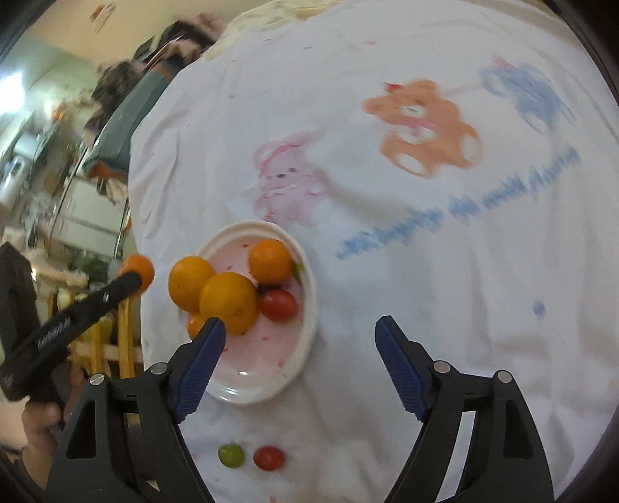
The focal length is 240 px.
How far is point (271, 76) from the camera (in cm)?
34.2
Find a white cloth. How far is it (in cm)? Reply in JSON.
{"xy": [493, 262], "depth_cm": 13.8}
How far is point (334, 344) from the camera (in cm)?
19.3
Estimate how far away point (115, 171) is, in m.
0.378
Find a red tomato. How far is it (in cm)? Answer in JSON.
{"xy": [278, 304], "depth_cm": 21.2}
